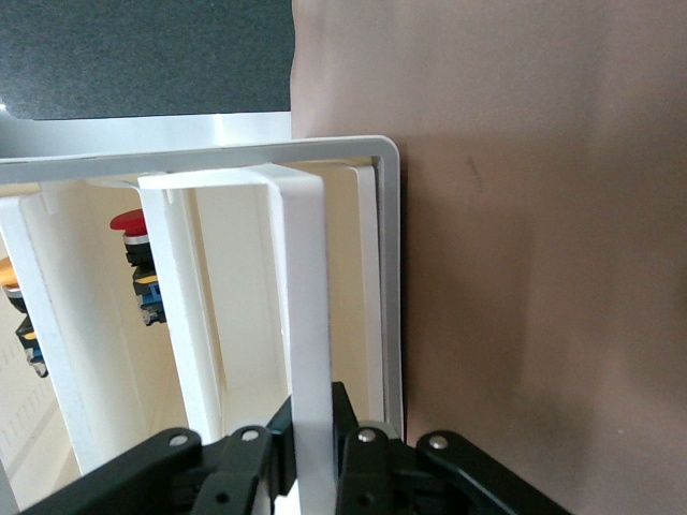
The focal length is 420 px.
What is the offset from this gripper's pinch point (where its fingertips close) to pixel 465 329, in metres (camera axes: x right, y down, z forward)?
(0.075, -0.025, 0.062)

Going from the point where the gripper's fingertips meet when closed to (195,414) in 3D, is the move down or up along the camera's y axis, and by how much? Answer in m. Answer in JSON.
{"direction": "down", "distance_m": 0.043}

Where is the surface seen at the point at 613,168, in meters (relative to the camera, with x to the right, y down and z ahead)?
(0.082, -0.029, 0.127)

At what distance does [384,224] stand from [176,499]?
20.4 centimetres

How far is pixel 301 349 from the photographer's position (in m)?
0.128

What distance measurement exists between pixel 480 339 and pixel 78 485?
0.175 m

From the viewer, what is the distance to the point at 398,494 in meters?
0.087

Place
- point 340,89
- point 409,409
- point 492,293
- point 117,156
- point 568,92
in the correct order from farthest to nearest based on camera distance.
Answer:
point 340,89 > point 409,409 > point 117,156 > point 492,293 > point 568,92

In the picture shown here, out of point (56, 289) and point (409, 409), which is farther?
point (409, 409)

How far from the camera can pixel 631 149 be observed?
12.1cm

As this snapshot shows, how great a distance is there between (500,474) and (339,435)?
47 mm

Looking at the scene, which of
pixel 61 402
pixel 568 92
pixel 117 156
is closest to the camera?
pixel 568 92

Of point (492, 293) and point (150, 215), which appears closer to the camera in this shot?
point (492, 293)

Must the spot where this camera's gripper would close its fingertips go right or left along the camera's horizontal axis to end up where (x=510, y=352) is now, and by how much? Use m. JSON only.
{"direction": "right", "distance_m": 0.085}

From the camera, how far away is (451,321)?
24.0cm

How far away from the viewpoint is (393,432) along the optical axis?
0.123 meters

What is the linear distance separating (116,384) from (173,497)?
0.246m

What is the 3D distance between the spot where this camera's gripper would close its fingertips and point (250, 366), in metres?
0.383

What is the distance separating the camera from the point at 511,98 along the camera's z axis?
0.552 feet

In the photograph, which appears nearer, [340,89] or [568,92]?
[568,92]

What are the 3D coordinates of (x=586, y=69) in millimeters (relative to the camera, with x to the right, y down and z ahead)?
(77, -62, 133)

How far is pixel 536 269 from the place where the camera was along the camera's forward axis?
16.6 cm

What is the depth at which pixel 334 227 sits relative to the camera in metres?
0.314

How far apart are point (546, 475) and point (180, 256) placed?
0.229 meters

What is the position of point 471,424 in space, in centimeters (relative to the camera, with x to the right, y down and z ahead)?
(6.9, 9.0, 23.0)

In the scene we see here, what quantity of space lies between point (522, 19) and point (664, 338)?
0.404ft

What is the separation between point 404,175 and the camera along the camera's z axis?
27.9cm
